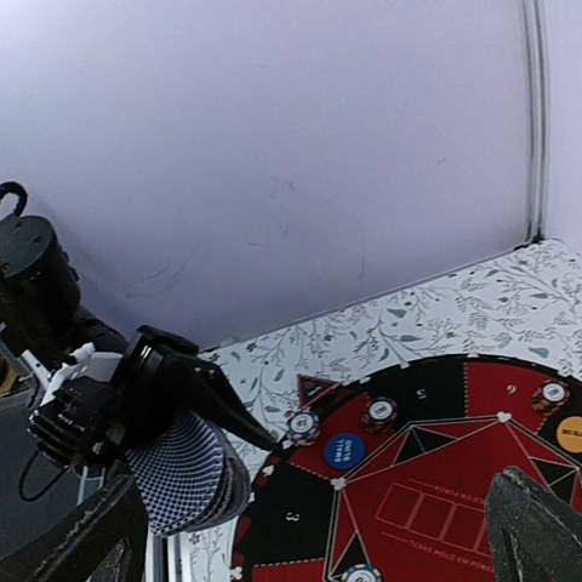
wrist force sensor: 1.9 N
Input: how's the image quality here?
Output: It's a bit grainy and soft, but the main objects are readable.
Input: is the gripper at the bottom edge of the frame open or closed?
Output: It looks open, with its two fingers spread wide apart.
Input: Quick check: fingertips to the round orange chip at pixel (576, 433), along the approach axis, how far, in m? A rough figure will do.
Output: Approximately 0.21 m
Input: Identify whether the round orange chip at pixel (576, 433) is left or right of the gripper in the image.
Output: Right
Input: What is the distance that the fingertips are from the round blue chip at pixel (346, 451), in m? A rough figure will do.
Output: Approximately 0.39 m
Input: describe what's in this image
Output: A black robot arm with a gripper reaches over a table with a floral-patterned cover and a round red and black Texas Hold'em poker mat holding several poker chips, with a pale wall behind.
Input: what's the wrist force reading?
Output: 1.9 N
